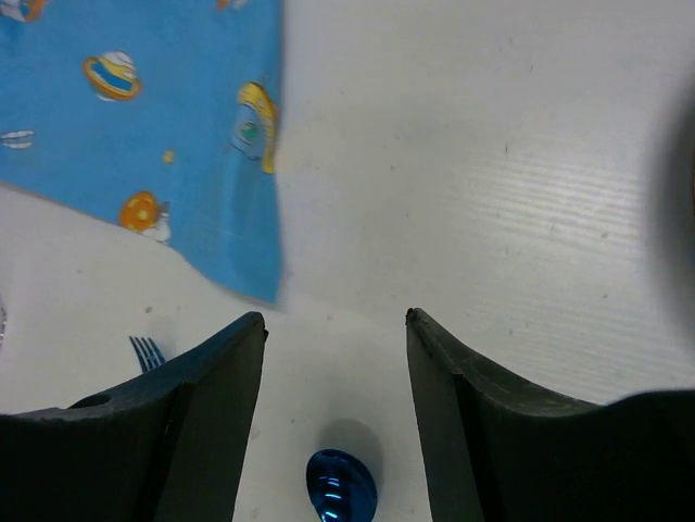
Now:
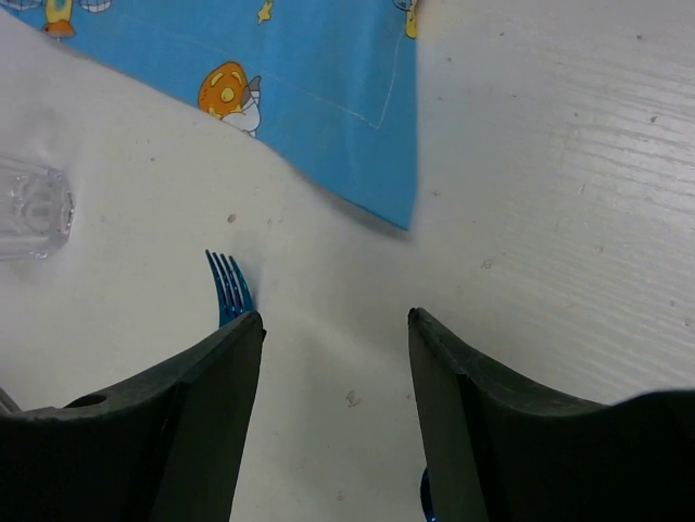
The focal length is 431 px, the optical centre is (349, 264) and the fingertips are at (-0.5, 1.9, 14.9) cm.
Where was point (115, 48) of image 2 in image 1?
[40, 180]
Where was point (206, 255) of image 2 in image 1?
[130, 339]
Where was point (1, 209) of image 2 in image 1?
out of view
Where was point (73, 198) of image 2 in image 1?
[6, 311]
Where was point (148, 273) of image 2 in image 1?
[78, 362]
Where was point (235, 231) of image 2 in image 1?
[151, 319]
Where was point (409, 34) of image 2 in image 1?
[267, 171]
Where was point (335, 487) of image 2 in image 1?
[250, 506]
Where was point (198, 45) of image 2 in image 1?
[115, 178]
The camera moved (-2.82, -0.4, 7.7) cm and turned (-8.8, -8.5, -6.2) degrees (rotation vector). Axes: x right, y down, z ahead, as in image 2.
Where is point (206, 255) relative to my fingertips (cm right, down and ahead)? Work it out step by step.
Same point in image 1: (130, 339)
Lens distortion: small
Without the rotation = (130, 339) rotated by (8.8, 8.5, 6.2) degrees = (204, 251)
Parallax in y = 251 - 255 = -4 px, too small to triangulate
Depth by eye ~ 22.3 cm
Right of the camera = (x - centre x) * depth / focal length = (206 - 349) * 22.3 / 431 = -7.4 cm
Down from the camera = (y - centre y) * depth / focal length = (255 - 264) * 22.3 / 431 = -0.5 cm
From the fingertips = (right, down, depth) - fingertips = (-7.4, -0.5, 22.3) - (-0.5, 1.9, 14.9) = (-6.9, -2.4, 7.4) cm
Between the fingers? no
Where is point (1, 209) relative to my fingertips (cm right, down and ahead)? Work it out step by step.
Same point in image 1: out of view, so can't triangulate
Depth by eye ~ 24.6 cm
Right of the camera ~ -20.2 cm
Down from the camera ~ -3.2 cm
From the fingertips = (right, down, depth) - fingertips = (-20.2, -3.2, 24.6) - (-0.5, 1.9, 14.9) = (-19.7, -5.1, 9.7) cm
Between the fingers? no
